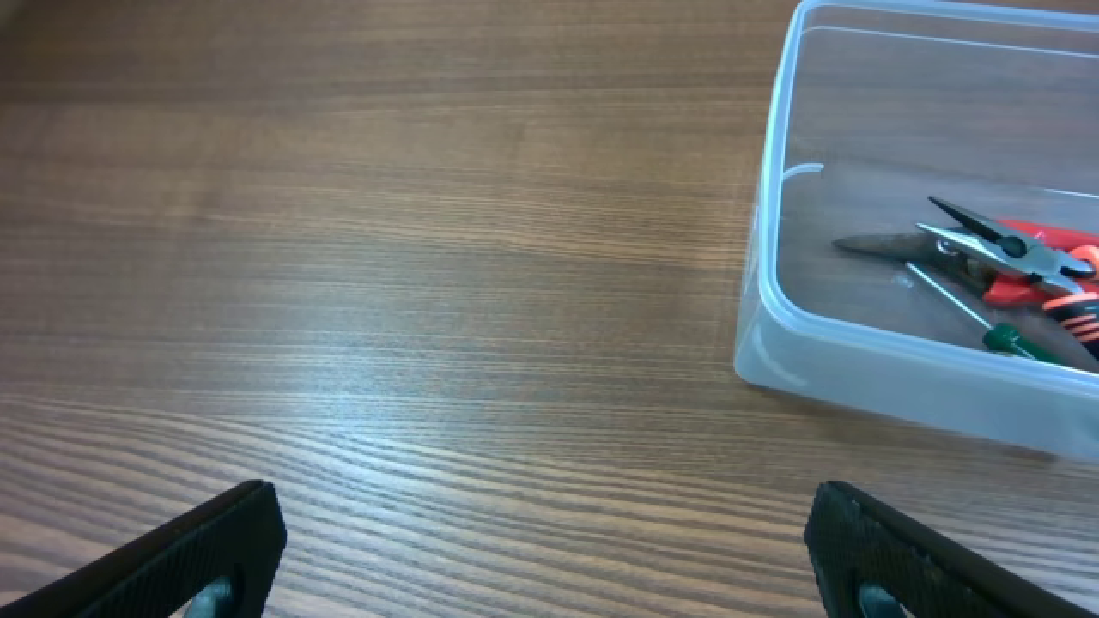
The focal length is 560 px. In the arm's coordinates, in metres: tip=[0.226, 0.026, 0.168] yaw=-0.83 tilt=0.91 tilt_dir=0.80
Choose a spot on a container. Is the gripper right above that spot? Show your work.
Container: pixel (936, 100)
Where the gripper would land: (579, 555)
Error right in the picture ≈ 0.205 m
Error up in the picture ≈ 0.234 m
Picture right, in the arm's axes = (cos(yaw), sin(yaw)) = (cos(-0.83), sin(-0.83)) = (0.675, -0.738)
Picture up, in the arm's axes = (-sin(yaw), cos(yaw)) = (0.738, 0.675)
Move = error right × picture right + error up × picture up = 0.205 × (0.675, -0.738) + 0.234 × (0.738, 0.675) = (0.311, 0.007) m
Target = tip + move = (0.226, 0.026) + (0.311, 0.007) = (0.537, 0.033) m
Length of the move = √(0.311² + 0.007²) = 0.311 m
Lined up (within 0.02 m)? 0.311 ≥ 0.02, so no
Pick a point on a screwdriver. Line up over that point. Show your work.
Screwdriver: pixel (998, 333)
Where the gripper would land: (579, 555)
Error right in the picture ≈ 0.220 m
Error up in the picture ≈ 0.105 m
Picture right, in the arm's axes = (cos(yaw), sin(yaw)) = (cos(-0.83), sin(-0.83)) = (0.675, -0.738)
Picture up, in the arm's axes = (-sin(yaw), cos(yaw)) = (0.738, 0.675)
Move = error right × picture right + error up × picture up = 0.220 × (0.675, -0.738) + 0.105 × (0.738, 0.675) = (0.226, -0.091) m
Target = tip + move = (0.226, 0.026) + (0.226, -0.091) = (0.452, -0.065) m
Length of the move = √(0.226² + (-0.091)²) = 0.244 m
Lined up to begin with (within 0.02 m)? 0.244 ≥ 0.02, so no
